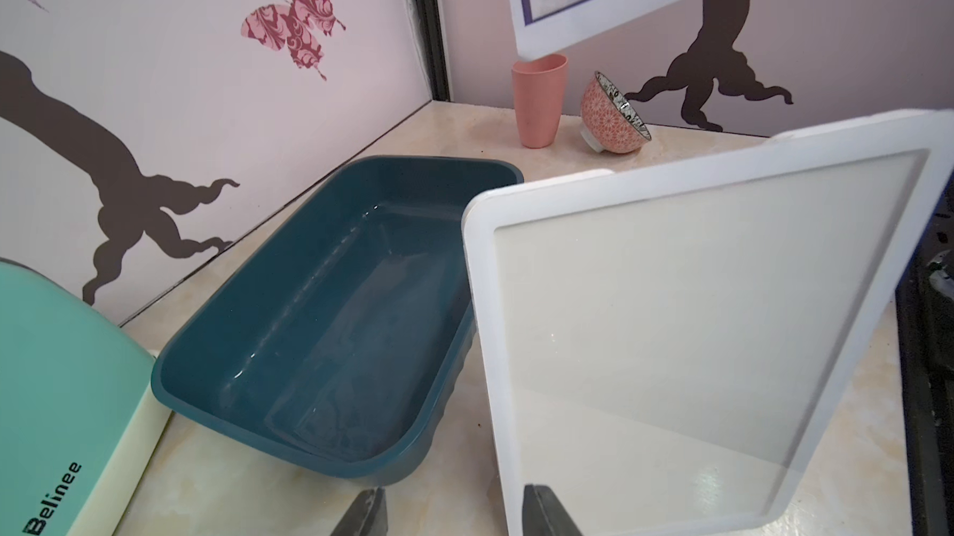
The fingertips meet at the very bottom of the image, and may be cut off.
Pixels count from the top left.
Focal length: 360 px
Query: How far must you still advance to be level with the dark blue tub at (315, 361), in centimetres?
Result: 23.4 centimetres
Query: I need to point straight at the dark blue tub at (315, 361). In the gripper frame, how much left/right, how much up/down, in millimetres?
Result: 134 millimetres left, 119 millimetres down
